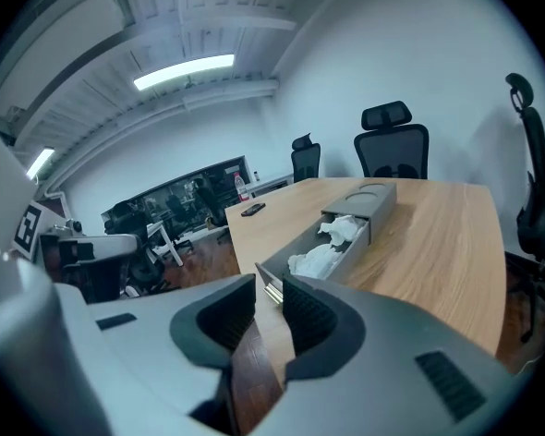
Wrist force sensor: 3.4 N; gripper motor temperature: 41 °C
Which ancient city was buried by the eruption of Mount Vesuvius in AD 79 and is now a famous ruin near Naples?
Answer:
Pompeii
What is the distance between the camera and the point at (315, 254)? [metres]
Answer:
About 0.25 m.
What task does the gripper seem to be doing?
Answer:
Handling a long grey box
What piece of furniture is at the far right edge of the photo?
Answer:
Chair
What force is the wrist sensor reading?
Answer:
The wrist force sensor reads 3.4 N.
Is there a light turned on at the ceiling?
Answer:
Yes, a long light on the ceiling is on.
